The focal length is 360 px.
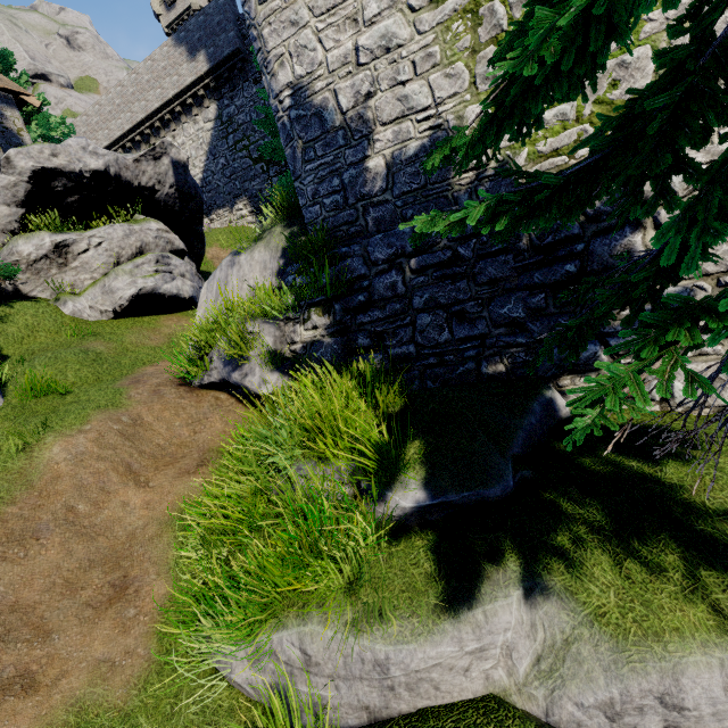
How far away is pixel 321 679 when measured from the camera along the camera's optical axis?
3104mm

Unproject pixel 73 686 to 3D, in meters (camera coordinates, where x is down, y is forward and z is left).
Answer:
(2.96, 3.34, 2.67)

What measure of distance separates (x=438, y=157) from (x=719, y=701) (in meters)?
4.50

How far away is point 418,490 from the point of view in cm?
375

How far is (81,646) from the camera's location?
11.8 feet

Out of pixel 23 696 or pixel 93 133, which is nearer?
pixel 23 696

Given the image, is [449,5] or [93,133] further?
[93,133]

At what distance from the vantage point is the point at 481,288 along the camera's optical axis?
5.31 metres

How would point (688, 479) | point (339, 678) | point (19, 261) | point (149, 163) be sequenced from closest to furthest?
point (339, 678) < point (688, 479) < point (19, 261) < point (149, 163)

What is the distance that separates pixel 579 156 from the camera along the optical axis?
4.90 meters

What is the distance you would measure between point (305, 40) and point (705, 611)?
844 cm

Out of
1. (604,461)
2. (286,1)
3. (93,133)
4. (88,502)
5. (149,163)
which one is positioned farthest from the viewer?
(93,133)

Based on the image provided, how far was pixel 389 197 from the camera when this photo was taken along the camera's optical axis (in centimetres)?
602

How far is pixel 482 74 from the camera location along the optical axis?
5.05m

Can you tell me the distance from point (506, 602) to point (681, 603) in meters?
1.29

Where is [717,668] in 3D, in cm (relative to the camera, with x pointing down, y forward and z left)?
(214, 256, -249)

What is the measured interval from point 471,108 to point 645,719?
6.74 m

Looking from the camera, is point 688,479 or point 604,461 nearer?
point 688,479

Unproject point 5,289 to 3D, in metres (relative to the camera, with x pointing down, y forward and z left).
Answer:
(-1.95, 9.53, 9.40)

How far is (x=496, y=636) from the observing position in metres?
2.96

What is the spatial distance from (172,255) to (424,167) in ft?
37.1

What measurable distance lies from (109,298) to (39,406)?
5433 mm

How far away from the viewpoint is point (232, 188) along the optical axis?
72.8ft
